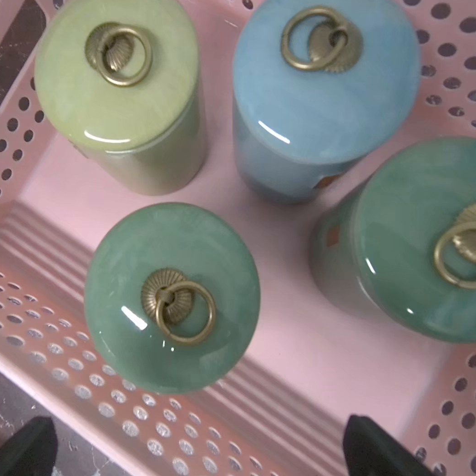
- If columns are counted from the image's right edge, is the green canister located at <440, 246>'s column number minus the blue canister located at <325, 59>'s positive or negative?
Options: positive | negative
- negative
- Measuring the blue canister located at <325, 59>'s sideways offset from the gripper along the camera's left-to-right axis, is it negative or positive?
Options: negative | positive
- positive
